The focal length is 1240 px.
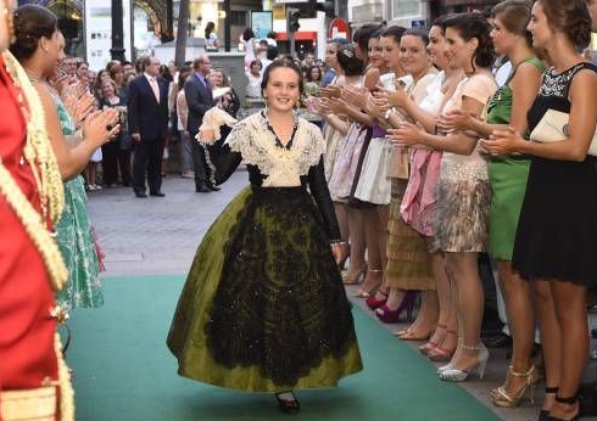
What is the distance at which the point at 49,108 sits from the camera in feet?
15.9

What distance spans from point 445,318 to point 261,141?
1.97 m

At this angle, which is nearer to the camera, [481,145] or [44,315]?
[44,315]

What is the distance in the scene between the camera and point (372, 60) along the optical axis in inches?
382

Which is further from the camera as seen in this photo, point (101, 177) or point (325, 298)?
point (101, 177)

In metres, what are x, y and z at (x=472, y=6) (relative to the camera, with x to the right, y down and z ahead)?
(4.35, -5.10, 30.92)

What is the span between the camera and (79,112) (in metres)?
5.33

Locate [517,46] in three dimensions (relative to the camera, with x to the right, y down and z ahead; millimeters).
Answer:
(1136, -851, 6426)

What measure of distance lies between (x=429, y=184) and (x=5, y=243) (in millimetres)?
5631

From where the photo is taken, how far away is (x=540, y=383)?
7.19 metres

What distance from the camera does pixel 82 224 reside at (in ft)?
21.5

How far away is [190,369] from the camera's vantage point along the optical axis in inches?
250

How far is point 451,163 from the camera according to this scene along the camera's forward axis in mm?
7012

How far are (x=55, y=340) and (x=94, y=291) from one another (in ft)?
13.7

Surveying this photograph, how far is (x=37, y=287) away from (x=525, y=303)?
4452 millimetres

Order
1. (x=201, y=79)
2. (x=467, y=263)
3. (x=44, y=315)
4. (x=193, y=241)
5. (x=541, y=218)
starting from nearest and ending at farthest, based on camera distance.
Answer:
(x=44, y=315)
(x=541, y=218)
(x=467, y=263)
(x=193, y=241)
(x=201, y=79)

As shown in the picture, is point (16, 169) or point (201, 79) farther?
point (201, 79)

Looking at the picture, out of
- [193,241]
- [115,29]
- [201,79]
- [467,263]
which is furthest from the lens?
[115,29]

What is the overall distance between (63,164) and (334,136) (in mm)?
5913

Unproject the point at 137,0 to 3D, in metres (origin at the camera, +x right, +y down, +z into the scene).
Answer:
(-6.36, -8.28, 48.63)

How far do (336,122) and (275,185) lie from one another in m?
3.07

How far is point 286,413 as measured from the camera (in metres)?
6.55

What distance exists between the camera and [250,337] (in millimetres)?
6313
